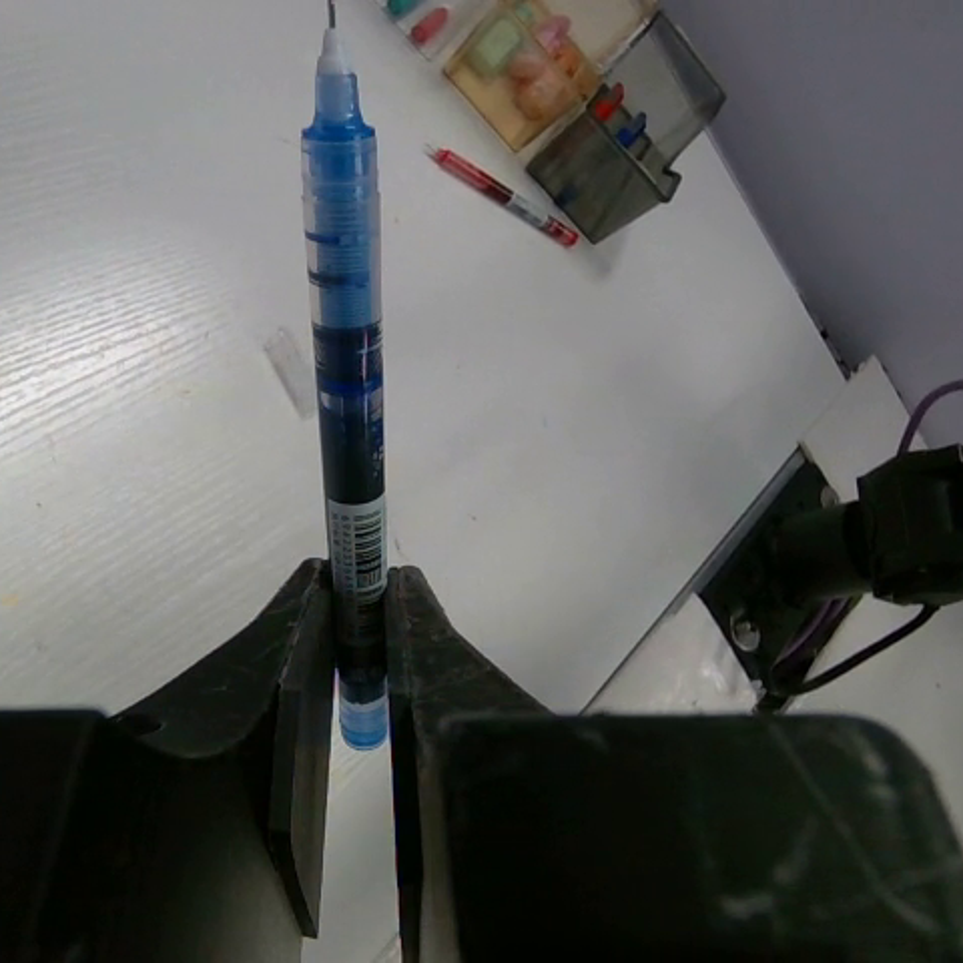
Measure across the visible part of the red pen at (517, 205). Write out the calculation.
Physical span ~ 11.7 cm
Edges: (428, 147), (574, 242)
Span in pixels = sqrt((574 - 428)**2 + (242 - 147)**2) = 174 px
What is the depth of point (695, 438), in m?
0.55
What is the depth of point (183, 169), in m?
0.38
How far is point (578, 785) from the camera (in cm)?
3.2
